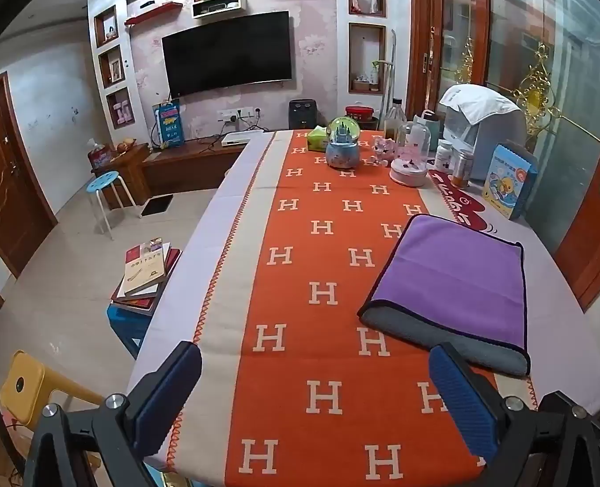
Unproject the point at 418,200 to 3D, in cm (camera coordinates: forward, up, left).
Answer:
(63.9, 11.5, -29.8)

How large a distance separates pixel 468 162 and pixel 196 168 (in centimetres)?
207.9

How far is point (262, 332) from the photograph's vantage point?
384mm

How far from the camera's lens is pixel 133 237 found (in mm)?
1881

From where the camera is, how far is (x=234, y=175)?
78.8 centimetres

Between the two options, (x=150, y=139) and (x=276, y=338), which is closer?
(x=276, y=338)

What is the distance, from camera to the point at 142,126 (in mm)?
2173

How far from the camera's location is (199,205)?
2110 mm

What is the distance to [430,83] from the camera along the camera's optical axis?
1300 millimetres

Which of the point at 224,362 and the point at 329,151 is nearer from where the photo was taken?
the point at 224,362

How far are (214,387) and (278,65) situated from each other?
7.511 ft

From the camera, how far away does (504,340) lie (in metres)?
0.320

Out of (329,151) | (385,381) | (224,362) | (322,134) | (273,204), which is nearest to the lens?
(385,381)

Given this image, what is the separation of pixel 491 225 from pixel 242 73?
7.167 ft

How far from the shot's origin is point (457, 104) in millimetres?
639

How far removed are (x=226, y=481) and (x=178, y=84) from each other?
8.727ft

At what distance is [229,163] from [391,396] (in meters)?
2.130

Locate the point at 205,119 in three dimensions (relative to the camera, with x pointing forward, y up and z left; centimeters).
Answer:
(226.7, 117.8, 89.4)

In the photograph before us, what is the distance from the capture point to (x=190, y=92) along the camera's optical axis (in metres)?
2.035

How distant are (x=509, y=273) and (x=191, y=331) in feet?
1.994

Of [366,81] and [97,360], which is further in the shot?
[366,81]

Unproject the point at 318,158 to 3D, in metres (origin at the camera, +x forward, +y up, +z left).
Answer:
(0.847, 0.276, -0.057)

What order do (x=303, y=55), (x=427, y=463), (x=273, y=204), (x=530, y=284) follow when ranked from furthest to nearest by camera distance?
(x=303, y=55)
(x=273, y=204)
(x=530, y=284)
(x=427, y=463)
